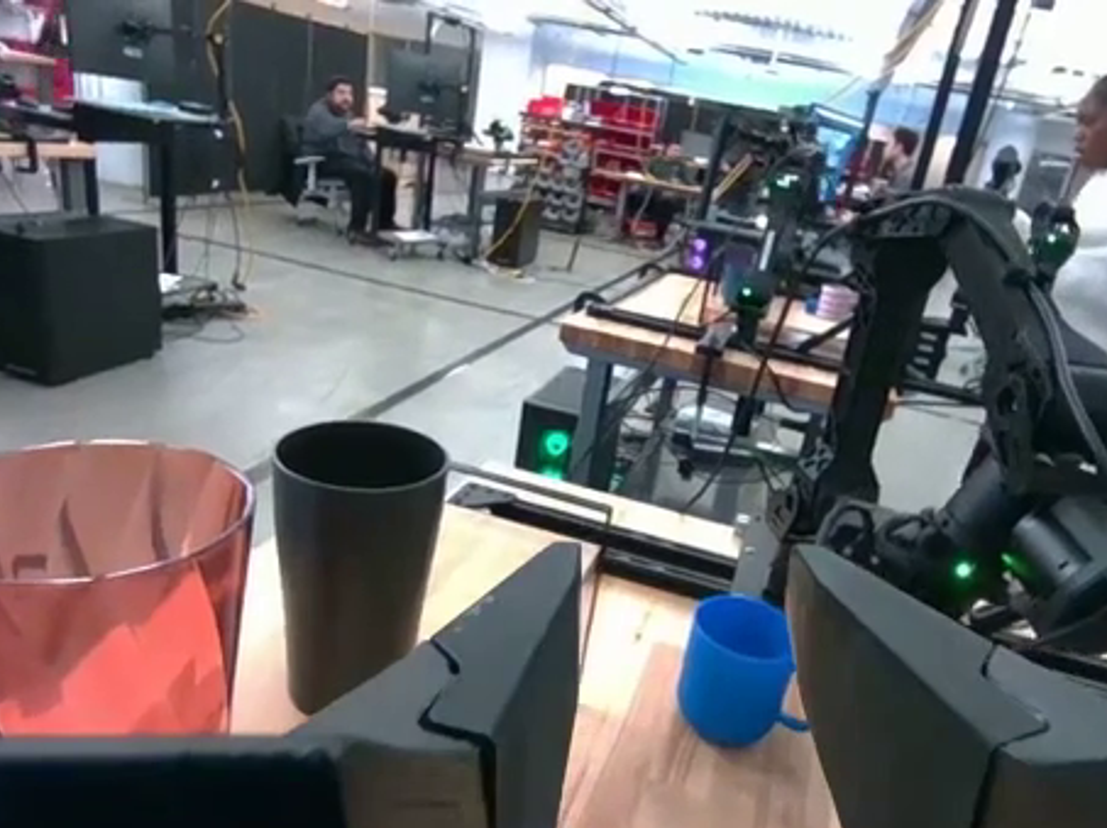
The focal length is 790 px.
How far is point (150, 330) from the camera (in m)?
3.342
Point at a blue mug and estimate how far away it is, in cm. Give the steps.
Pixel: (736, 670)
Endpoints: (719, 596), (748, 742)
Span in the image = √((748 − 719)² + (742 − 596)²) = 149 px
Physical span ≈ 11.5 cm
Depth = focal length × physical span ÷ span in the image = 790 × 11.5 ÷ 149 = 61.0 cm
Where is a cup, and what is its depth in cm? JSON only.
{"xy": [358, 467], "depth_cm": 39.4}
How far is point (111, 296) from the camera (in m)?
3.104
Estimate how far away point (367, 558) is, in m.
0.342
